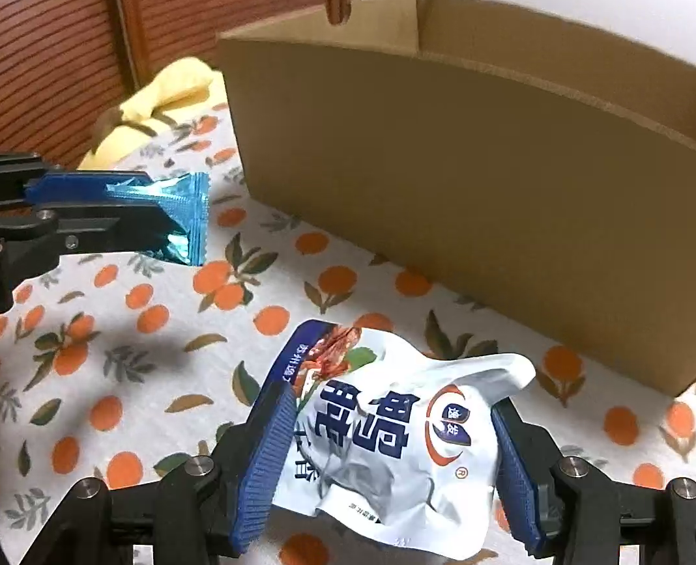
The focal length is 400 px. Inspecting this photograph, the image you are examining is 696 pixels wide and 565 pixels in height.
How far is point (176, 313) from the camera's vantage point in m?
0.214

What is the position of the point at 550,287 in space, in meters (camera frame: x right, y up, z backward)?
(0.091, -0.002, -0.164)

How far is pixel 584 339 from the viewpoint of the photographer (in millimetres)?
169

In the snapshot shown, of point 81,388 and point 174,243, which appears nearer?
point 174,243

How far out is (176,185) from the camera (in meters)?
0.139

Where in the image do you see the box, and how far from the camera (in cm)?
(524, 219), 15.1 cm

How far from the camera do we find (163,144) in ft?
1.223

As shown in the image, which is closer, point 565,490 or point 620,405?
point 565,490

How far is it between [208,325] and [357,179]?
110mm

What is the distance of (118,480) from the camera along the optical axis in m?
0.147

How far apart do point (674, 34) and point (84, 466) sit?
2.184 m

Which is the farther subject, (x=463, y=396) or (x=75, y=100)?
(x=75, y=100)

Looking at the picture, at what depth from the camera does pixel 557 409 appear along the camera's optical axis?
0.520ft

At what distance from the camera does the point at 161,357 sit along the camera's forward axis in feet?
0.634

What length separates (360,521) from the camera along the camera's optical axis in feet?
0.273

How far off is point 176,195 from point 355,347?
86 millimetres

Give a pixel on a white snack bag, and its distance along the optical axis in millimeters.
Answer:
(395, 433), 84 millimeters

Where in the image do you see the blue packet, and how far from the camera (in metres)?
(180,219), 0.138 metres

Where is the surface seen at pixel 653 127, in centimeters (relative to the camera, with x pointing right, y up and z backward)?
(9.5, 5.0, -9.2)

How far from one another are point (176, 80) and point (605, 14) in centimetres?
182.2
